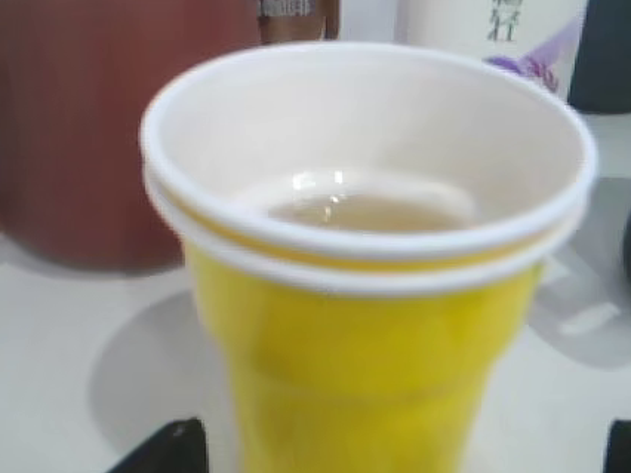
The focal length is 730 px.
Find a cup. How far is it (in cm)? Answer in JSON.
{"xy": [362, 338], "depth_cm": 9.9}
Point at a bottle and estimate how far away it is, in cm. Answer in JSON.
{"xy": [502, 5], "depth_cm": 21.4}
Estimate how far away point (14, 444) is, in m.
0.16
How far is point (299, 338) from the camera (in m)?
0.10
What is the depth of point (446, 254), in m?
0.10
